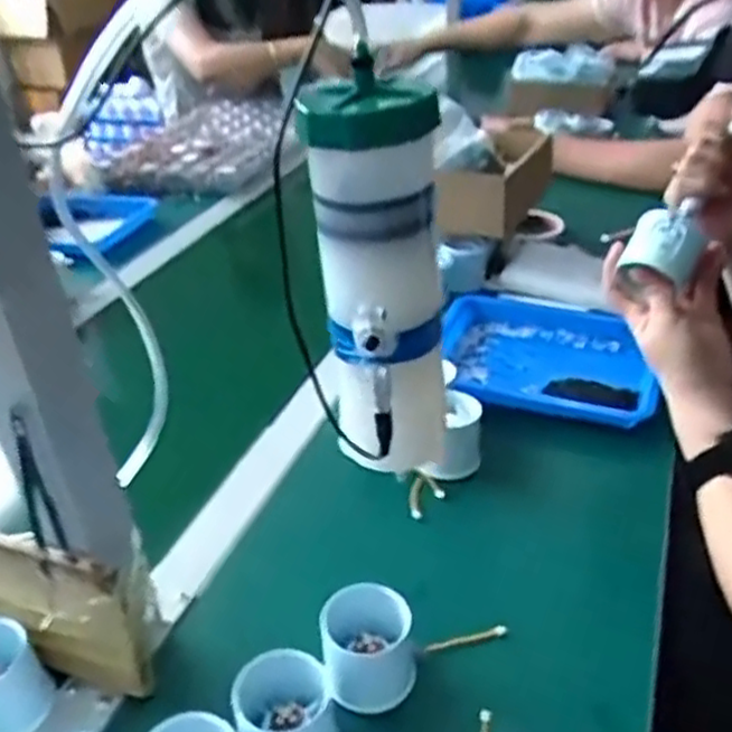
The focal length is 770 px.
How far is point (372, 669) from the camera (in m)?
0.445
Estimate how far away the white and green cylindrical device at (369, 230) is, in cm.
35.8
